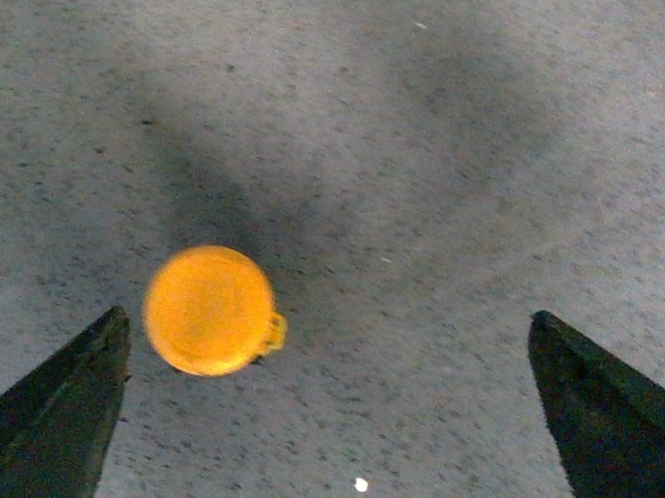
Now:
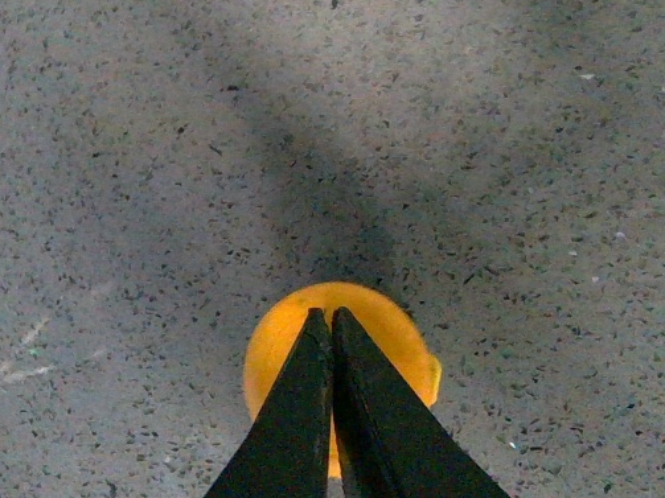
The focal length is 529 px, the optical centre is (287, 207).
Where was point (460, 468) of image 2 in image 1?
on the gripper
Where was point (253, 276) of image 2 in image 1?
[150, 268]
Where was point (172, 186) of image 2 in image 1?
[88, 195]
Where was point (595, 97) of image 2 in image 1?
[405, 153]
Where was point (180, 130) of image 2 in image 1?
[99, 150]
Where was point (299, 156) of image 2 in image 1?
[194, 178]
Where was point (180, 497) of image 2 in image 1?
hidden
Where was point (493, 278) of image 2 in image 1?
[331, 275]
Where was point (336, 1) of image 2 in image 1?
[230, 67]
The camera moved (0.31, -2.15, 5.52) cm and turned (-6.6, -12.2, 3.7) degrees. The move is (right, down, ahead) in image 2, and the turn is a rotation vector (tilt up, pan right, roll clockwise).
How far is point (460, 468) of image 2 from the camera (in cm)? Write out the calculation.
Match in image 1: it moves with the camera, so can't triangulate
Depth ≈ 6.3 cm
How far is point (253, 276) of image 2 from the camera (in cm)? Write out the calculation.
Match in image 1: (150, 268)
Lens distortion: small
With the camera's turn undone = (150, 268) rotated by (6.6, 12.2, -3.7) degrees = (268, 210)
Parallax in y = 210 - 276 = -66 px
Pixels from centre = 210 - 207 = 3 px
Depth = (focal length × move down - pixels from centre × move ahead) / parallax = (529 × (-2.15) - 3 × 5.52) / (-66) = (-1137.35 - 16.56) / (-66) = -1153.91 / (-66) = 17.5 cm
